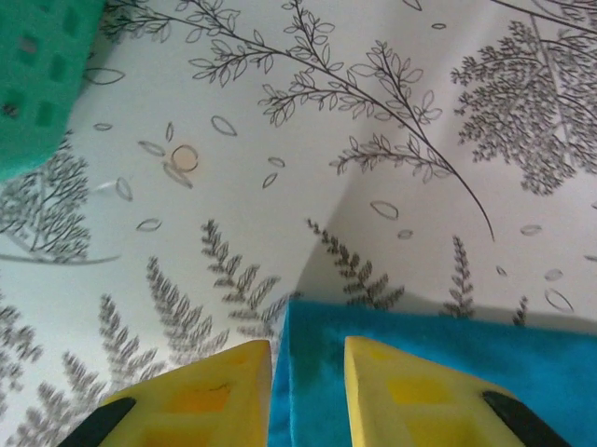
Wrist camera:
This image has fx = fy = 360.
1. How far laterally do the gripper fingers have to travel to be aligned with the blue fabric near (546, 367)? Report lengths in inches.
Right 2.7 inches.
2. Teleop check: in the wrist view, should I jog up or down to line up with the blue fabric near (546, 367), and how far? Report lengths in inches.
Down 0.4 inches.
